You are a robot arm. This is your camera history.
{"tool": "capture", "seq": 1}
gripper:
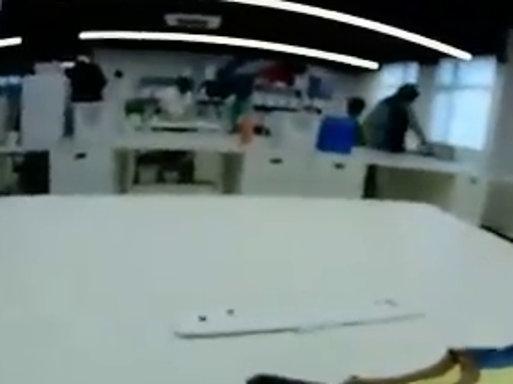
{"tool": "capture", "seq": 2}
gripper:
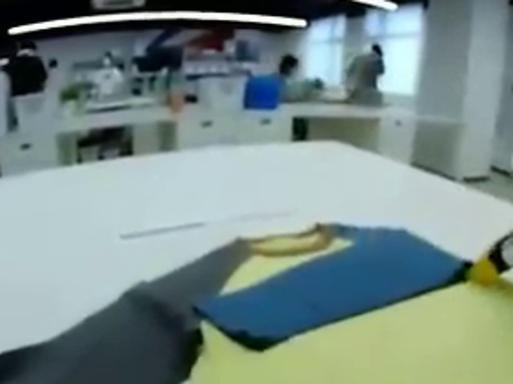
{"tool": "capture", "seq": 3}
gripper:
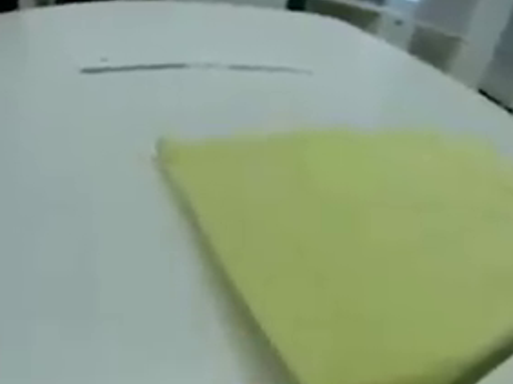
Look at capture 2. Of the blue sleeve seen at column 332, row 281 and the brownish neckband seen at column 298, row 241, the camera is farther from the brownish neckband.
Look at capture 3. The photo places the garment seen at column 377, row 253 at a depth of 0.2m.
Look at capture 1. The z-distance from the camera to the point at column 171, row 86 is 5.3m.
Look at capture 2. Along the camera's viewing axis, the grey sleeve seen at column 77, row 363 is 0.3m out.
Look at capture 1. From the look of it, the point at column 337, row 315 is 0.4m from the camera.
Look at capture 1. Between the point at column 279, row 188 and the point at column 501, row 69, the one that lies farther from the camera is the point at column 501, row 69.
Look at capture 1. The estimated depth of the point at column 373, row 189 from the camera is 3.6m.
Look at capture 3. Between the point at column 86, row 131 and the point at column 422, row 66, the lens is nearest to the point at column 86, row 131.
